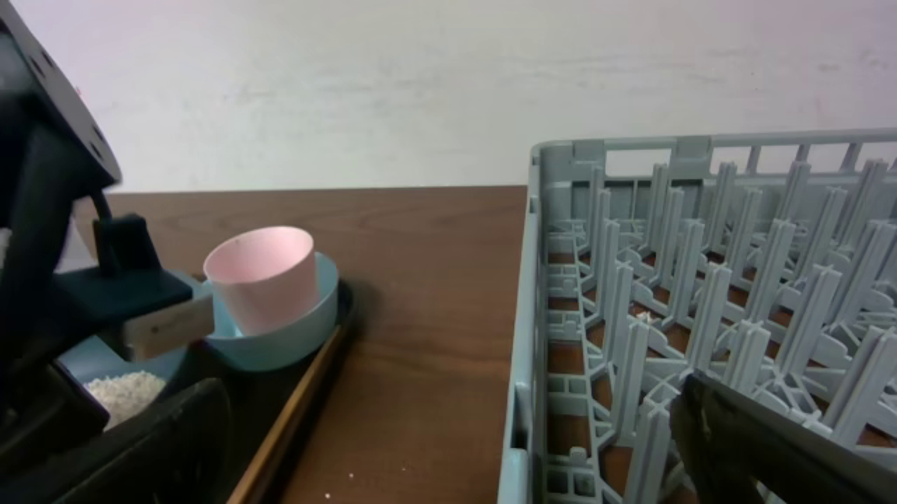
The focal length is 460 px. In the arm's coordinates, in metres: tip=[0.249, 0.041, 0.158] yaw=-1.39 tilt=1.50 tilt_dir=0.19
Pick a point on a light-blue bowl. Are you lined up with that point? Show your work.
Light-blue bowl: at (266, 352)
Spot straight below the gripper: below the image
Gap right in the image ≈ -0.143 m
Gap up in the image ≈ 0.179 m
Image right, in the arm's axes = (cos(yaw), sin(yaw)) = (cos(-1.39), sin(-1.39)) = (0.180, -0.984)
Image up, in the arm's axes = (-sin(yaw), cos(yaw)) = (0.984, 0.180)
Move = gap right × image right + gap up × image up = -0.143 × (0.180, -0.984) + 0.179 × (0.984, 0.180) = (0.150, 0.173) m
Goal = tip + move = (0.249, 0.041) + (0.150, 0.173) = (0.399, 0.214) m
Length of the move = √(0.150² + 0.173²) = 0.229 m
Lined up (within 0.02 m)? 0.229 ≥ 0.02, so no
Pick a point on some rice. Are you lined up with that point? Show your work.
Rice: at (126, 392)
Spot straight below the gripper: below the image
Gap right in the image ≈ -0.253 m
Gap up in the image ≈ 0.169 m
Image right, in the arm's axes = (cos(yaw), sin(yaw)) = (cos(-1.39), sin(-1.39)) = (0.180, -0.984)
Image up, in the arm's axes = (-sin(yaw), cos(yaw)) = (0.984, 0.180)
Move = gap right × image right + gap up × image up = -0.253 × (0.180, -0.984) + 0.169 × (0.984, 0.180) = (0.121, 0.279) m
Goal = tip + move = (0.249, 0.041) + (0.121, 0.279) = (0.370, 0.320) m
Length of the move = √(0.121² + 0.279²) = 0.304 m
Lined up (within 0.02 m)? 0.304 ≥ 0.02, so no
